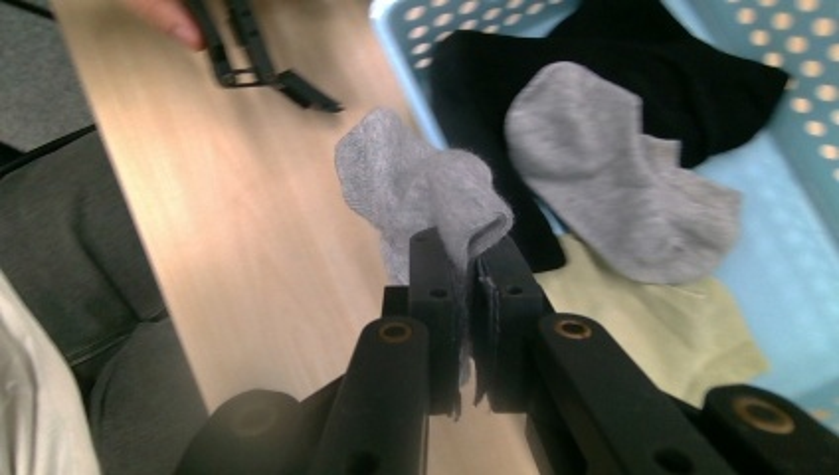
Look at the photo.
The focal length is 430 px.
To fit around the grey sock at x=652, y=214, the fingers should spread 66 millimetres.
Seen from the camera, the pale yellow cloth at x=673, y=323 lies at a depth of 244 millimetres.
End to end, the grey sock at x=652, y=214 spans about 145 millimetres.
From where the picture was taken, the grey sock at x=652, y=214 is about 232 millimetres away.
